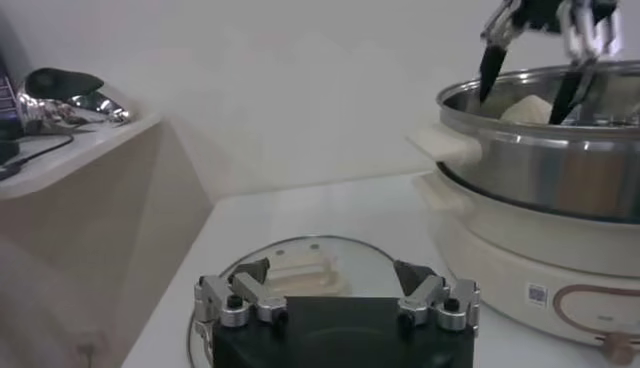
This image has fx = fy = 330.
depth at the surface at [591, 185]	24.4cm
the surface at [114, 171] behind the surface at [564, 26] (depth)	45.1cm
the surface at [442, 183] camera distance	36.9cm
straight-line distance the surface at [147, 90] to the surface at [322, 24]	36.9cm
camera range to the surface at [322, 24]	60.2cm
